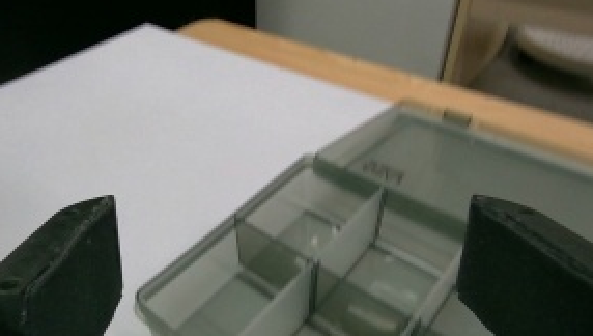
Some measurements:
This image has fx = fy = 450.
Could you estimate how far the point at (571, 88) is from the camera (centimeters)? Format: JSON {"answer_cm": 165.1}
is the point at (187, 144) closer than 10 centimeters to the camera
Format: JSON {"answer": false}
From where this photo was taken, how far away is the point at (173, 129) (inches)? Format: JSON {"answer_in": 14.1}
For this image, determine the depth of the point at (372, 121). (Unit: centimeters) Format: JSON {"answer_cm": 32.7}
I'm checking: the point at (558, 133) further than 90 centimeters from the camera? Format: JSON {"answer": false}
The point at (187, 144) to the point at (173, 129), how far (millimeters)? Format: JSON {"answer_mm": 25}
